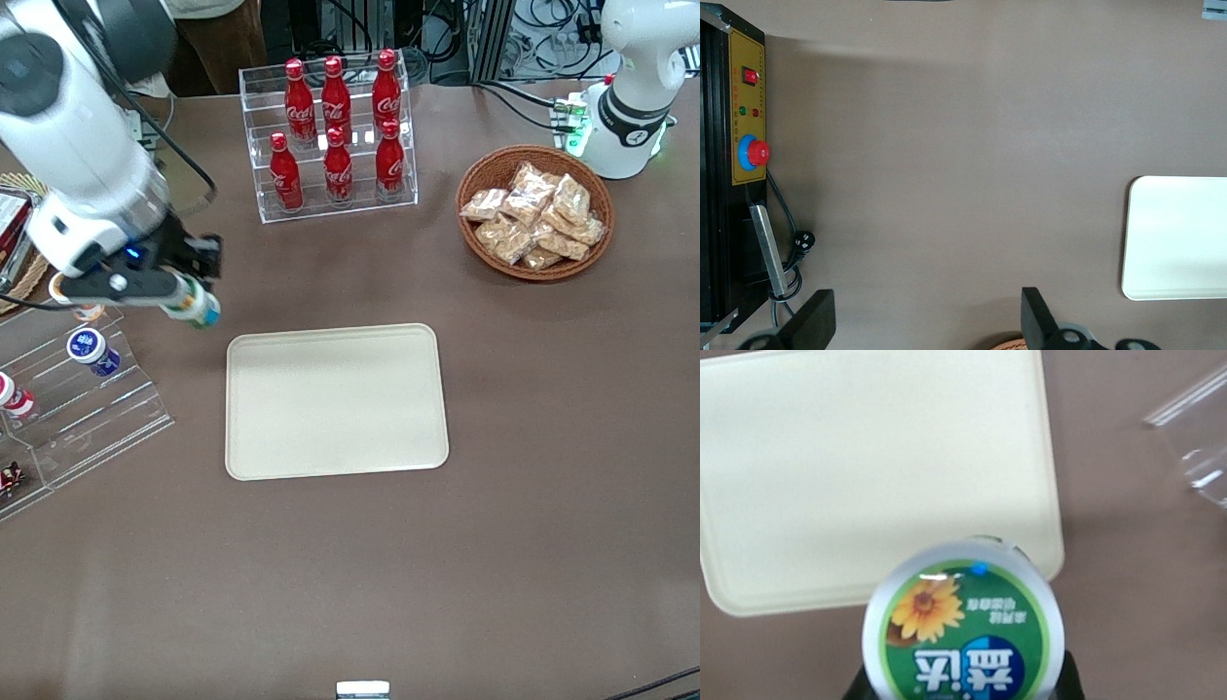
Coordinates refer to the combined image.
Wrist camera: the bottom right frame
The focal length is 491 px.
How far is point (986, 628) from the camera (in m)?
0.133
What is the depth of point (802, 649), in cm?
53.2
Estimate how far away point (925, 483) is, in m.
0.494
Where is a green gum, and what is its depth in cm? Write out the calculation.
Location: (963, 643)
Edges: (871, 679), (1059, 609)
Size in pixels = √((1059 - 871)² + (679 - 609)²) = 201 px
True size ≈ 5.3 cm
Distance = focal length · true size / size in pixels = 491 · 5.3 / 201 = 12.9 cm
